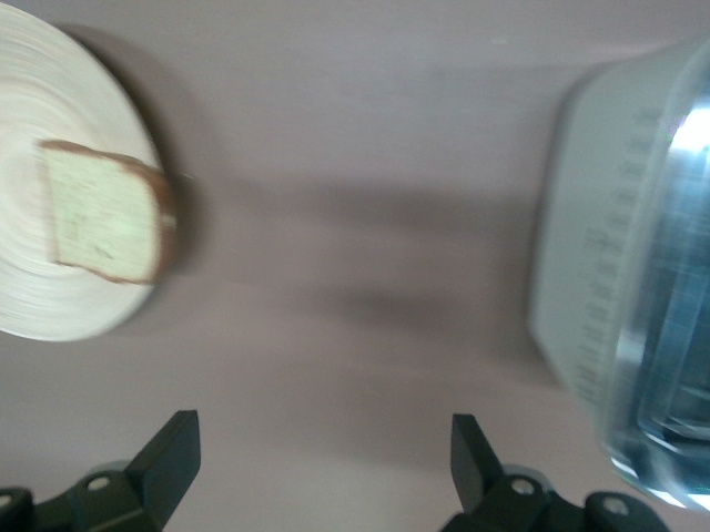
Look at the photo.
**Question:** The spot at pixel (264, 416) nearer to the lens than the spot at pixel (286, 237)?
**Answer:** no

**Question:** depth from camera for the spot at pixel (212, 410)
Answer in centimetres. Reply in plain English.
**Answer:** The distance from the camera to the spot at pixel (212, 410) is 47.7 cm.

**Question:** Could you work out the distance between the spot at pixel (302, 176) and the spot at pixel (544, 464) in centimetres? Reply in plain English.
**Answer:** The distance from the spot at pixel (302, 176) to the spot at pixel (544, 464) is 38.2 cm.

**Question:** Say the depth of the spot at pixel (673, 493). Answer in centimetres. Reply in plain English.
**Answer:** Along the camera's viewing axis, the spot at pixel (673, 493) is 22.4 cm out.

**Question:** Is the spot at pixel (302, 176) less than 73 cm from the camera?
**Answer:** yes

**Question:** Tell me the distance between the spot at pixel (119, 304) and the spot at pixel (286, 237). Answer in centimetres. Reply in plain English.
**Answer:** The straight-line distance between the spot at pixel (119, 304) and the spot at pixel (286, 237) is 17.7 cm.

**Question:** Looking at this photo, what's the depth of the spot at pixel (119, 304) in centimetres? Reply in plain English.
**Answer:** From the look of it, the spot at pixel (119, 304) is 41.5 cm from the camera.

